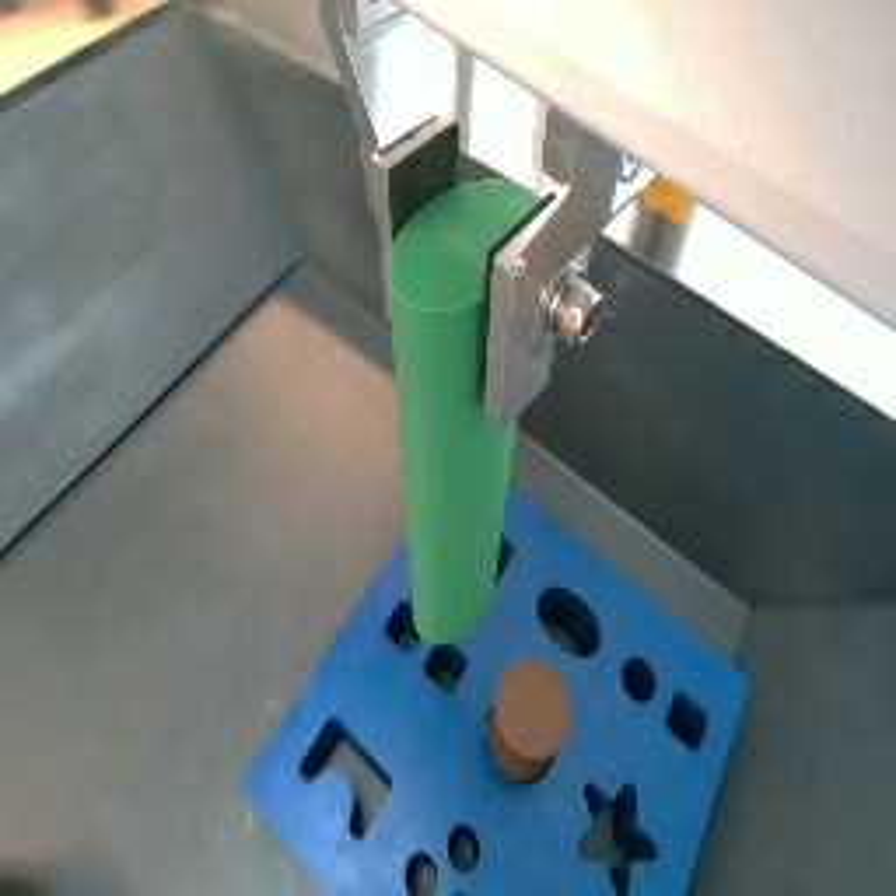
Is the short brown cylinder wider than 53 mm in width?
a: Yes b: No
b
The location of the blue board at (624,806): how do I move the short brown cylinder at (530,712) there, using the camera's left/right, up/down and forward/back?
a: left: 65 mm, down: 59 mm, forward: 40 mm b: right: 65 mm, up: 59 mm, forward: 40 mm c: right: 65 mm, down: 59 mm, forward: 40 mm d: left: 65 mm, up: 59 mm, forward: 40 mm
c
